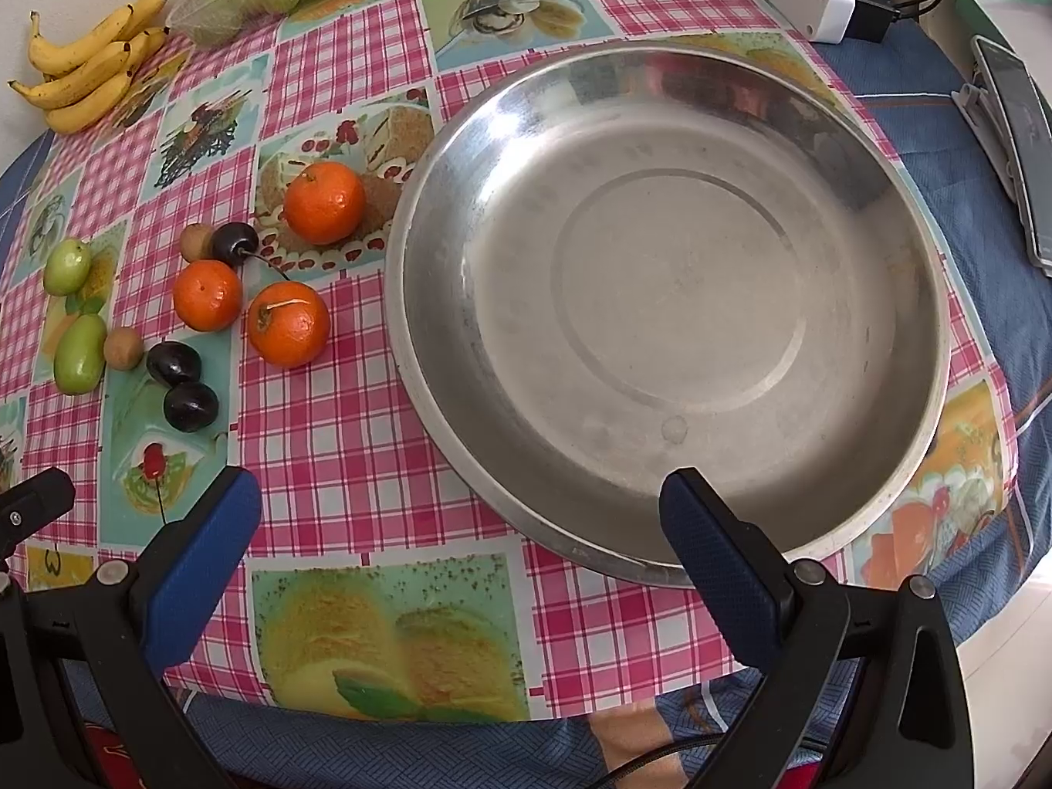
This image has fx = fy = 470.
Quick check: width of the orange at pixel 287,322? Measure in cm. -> 3.6 centimetres
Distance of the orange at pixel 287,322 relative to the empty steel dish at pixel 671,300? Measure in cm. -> 15.4 centimetres
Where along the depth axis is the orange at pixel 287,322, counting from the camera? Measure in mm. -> 181 millimetres
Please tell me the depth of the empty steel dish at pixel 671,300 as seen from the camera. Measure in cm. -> 17.4 centimetres
